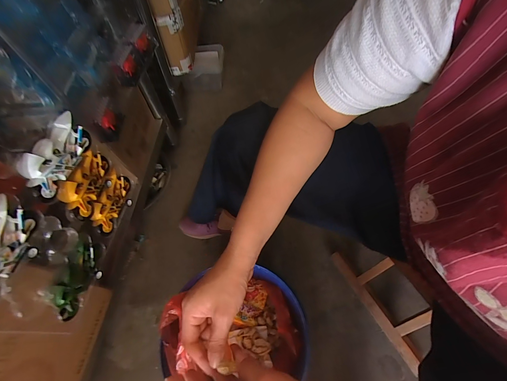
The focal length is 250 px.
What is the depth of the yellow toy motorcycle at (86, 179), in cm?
37.4
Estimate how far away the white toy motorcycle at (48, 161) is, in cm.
32.3
